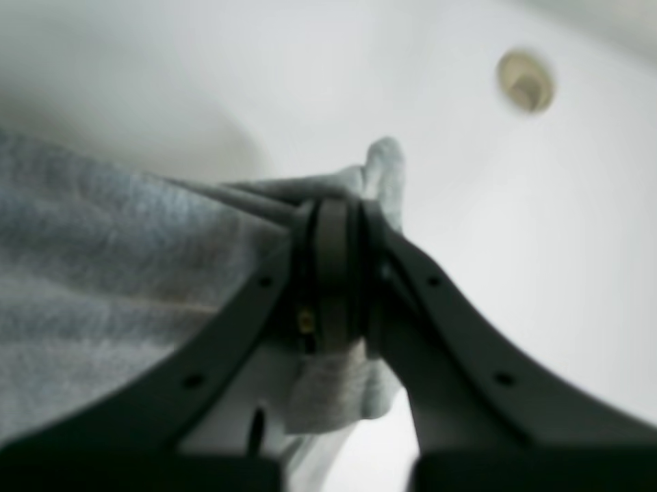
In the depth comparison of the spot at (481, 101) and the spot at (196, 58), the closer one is the spot at (196, 58).
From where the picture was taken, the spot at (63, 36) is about 27 centimetres away.
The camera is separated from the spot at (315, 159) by 29 centimetres.
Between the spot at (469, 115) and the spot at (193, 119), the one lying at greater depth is the spot at (469, 115).
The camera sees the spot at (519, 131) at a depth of 34 centimetres.
